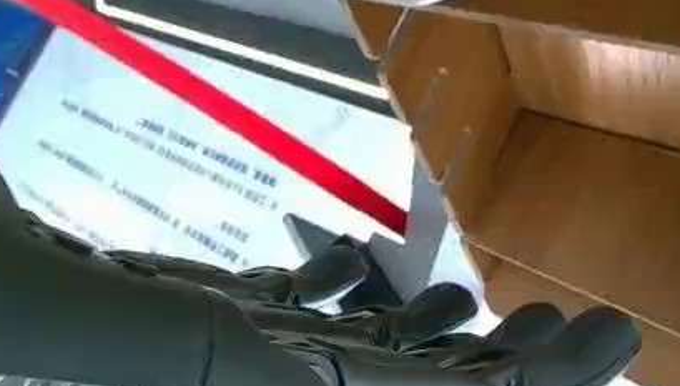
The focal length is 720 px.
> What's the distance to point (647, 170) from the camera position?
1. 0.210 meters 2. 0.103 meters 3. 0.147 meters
1
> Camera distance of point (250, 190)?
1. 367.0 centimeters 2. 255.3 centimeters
1
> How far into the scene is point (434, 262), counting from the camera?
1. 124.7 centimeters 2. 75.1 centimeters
1
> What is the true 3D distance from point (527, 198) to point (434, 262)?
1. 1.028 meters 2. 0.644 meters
1
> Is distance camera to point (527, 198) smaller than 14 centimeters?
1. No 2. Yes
1
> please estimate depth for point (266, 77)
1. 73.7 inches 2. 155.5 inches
2
